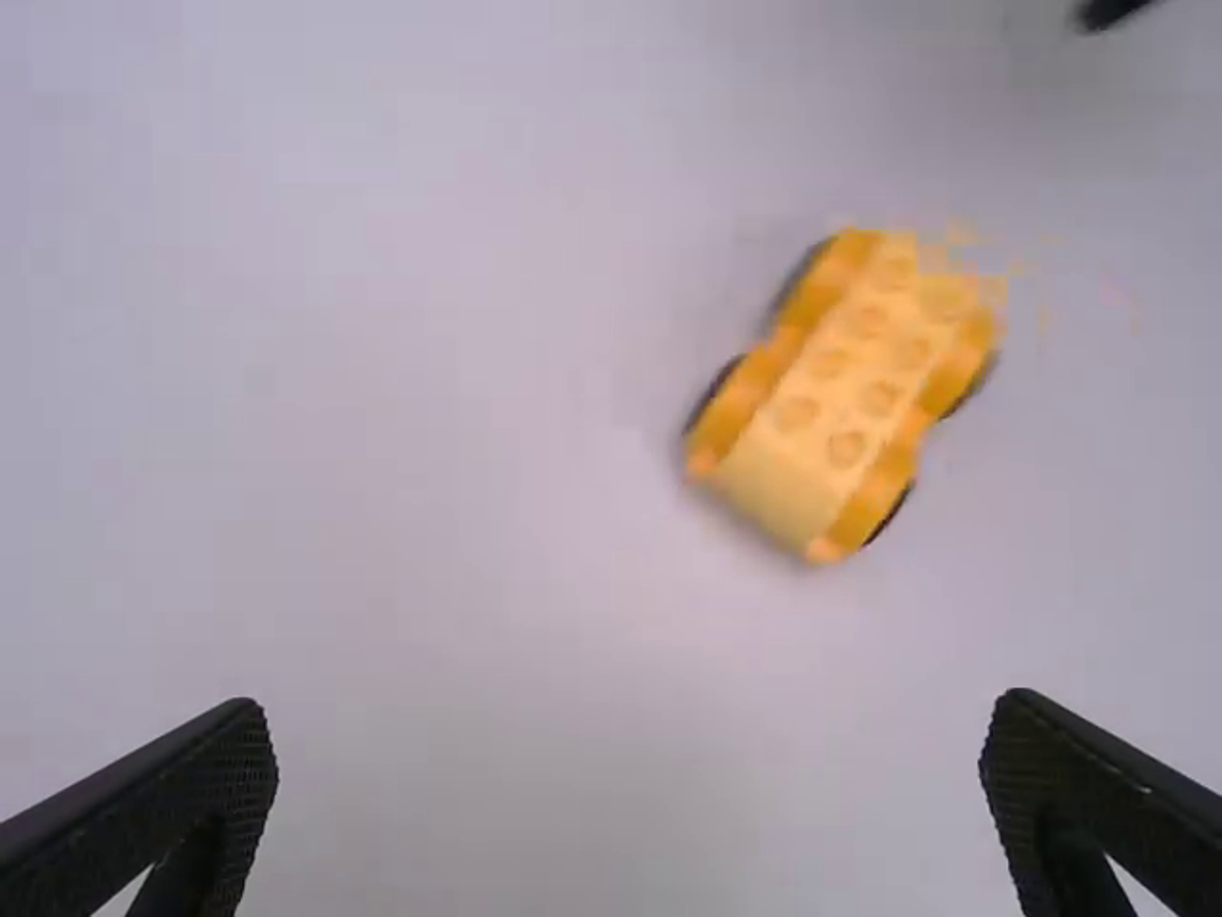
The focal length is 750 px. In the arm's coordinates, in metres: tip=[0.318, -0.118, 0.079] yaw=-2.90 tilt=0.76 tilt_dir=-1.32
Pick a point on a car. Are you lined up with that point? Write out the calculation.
Car: at (841, 392)
Spot straight below the gripper: (633, 715)
Offset right in the image ≈ 0.052 m
Offset up in the image ≈ 0.079 m
Image right, in the arm's axes = (cos(yaw), sin(yaw)) = (cos(-2.90), sin(-2.90)) = (-0.971, -0.239)
Image up, in the arm's axes = (-sin(yaw), cos(yaw)) = (0.239, -0.971)
Move = offset right × image right + offset up × image up = 0.052 × (-0.971, -0.239) + 0.079 × (0.239, -0.971) = (-0.032, -0.089) m
Target = tip + move = (0.318, -0.118) + (-0.032, -0.089) = (0.286, -0.207) m
Length of the move = √((-0.032)² + (-0.089)²) = 0.095 m
Lined up (within 0.02 m)? 0.095 ≥ 0.02, so no
